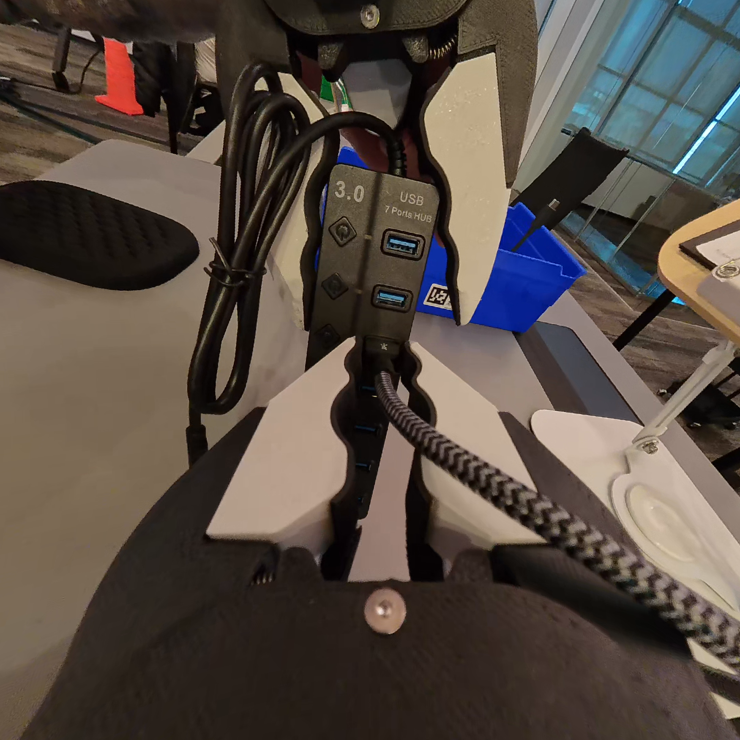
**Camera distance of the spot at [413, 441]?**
around 8.4 cm

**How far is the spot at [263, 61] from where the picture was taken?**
around 10.7 cm

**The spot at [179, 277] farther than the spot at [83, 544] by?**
around 16.8 cm

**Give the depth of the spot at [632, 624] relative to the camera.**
around 5.0 cm

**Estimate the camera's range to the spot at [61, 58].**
around 267.5 cm

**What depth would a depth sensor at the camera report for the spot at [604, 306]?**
around 270.2 cm

